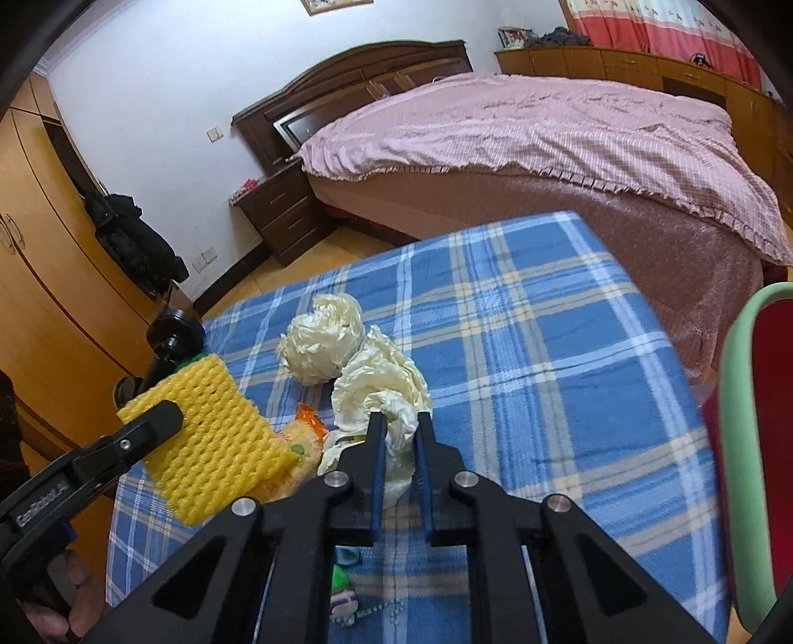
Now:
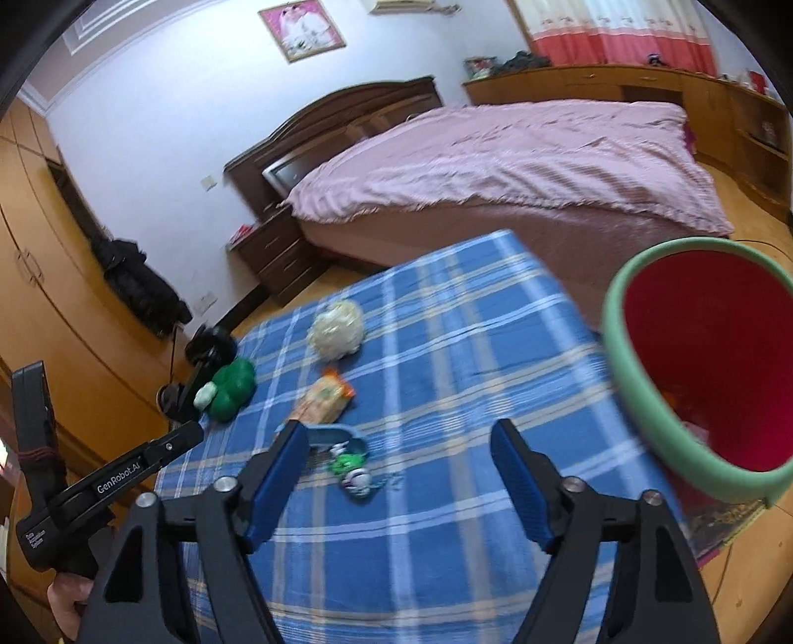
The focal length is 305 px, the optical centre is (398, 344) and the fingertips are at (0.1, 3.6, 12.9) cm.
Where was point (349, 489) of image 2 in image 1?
[329, 617]
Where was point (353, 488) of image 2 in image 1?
[332, 617]
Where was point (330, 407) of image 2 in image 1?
[302, 479]
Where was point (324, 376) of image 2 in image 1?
[298, 420]
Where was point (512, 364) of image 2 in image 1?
[595, 452]
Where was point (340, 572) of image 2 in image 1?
out of view
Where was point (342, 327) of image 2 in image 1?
[327, 344]
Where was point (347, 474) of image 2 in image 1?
[326, 599]
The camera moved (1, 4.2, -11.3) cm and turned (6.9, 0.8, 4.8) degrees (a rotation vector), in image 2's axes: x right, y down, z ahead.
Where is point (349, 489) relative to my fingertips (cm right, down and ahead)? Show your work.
Match in image 1: (329, 617)
Lens distortion: too large to triangulate
Estimated depth ≈ 19.4 cm
Right of the camera ≈ -3.4 cm
Down from the camera ≈ 10.1 cm
Offset = (right, down, depth) - fingertips = (-3.4, 10.1, 19.4) - (0.1, 3.6, 12.9) = (-3.5, 6.5, 6.5) cm
Would closing now pinch that exact spot? no
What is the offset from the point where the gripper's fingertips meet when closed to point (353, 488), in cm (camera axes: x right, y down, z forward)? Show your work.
Match in image 1: (332, 617)
Lens distortion: too large to triangulate
Estimated depth ≈ 19.4 cm
Right of the camera ≈ -3.1 cm
Down from the camera ≈ 10.0 cm
Offset = (right, down, depth) - fingertips = (-3.1, 10.0, 19.4) - (0.1, 3.6, 12.9) = (-3.2, 6.4, 6.5) cm
Would closing now pinch that exact spot? no
